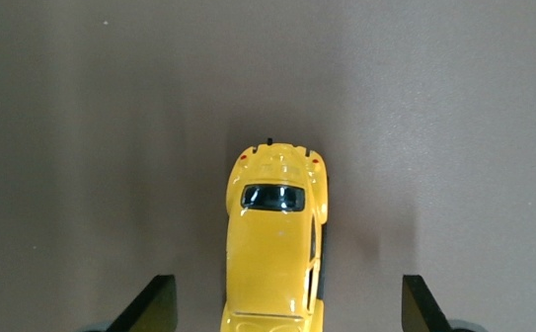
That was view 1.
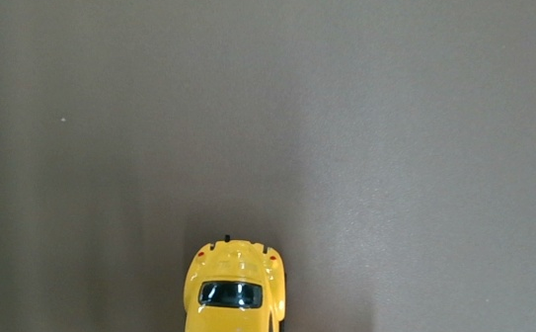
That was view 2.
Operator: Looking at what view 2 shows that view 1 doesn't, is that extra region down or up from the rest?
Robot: up
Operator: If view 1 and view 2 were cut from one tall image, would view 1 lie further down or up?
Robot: down
